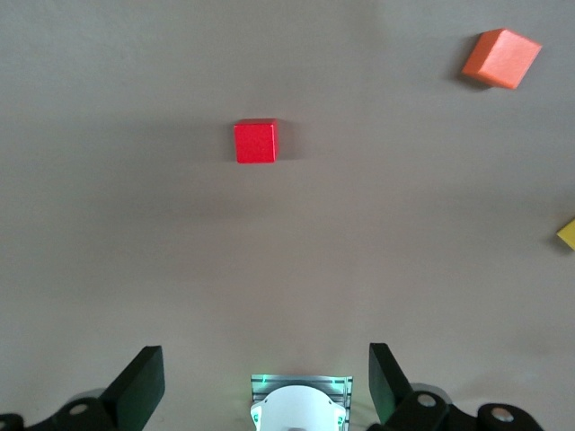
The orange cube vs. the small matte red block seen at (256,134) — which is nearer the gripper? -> The small matte red block
